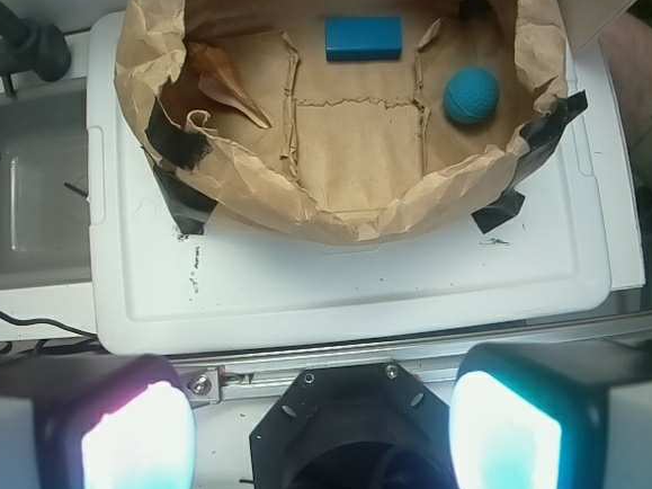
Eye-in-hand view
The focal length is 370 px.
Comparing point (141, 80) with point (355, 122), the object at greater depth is point (355, 122).
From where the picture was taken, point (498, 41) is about two hundred ninety millimetres away.
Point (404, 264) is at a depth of two hundred ninety-two millimetres.
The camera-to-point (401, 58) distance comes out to three hundred three millimetres.
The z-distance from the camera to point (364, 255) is two hundred ninety-one millimetres.
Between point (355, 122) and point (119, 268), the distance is two hundred twenty-one millimetres.
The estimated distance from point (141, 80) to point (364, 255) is one hundred ninety millimetres.
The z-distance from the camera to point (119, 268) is two hundred eighty-four millimetres.
